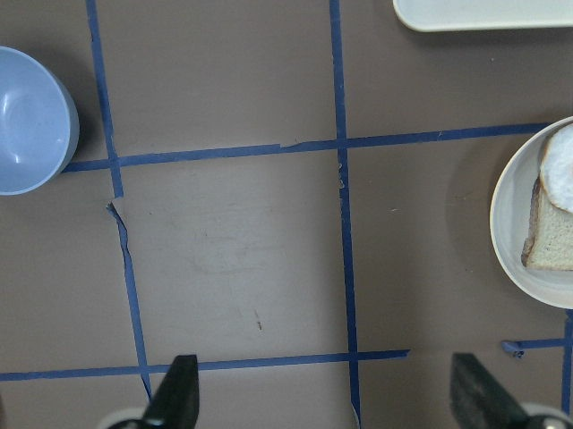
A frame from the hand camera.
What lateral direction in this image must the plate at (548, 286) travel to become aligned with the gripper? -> Left
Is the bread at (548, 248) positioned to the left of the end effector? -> No
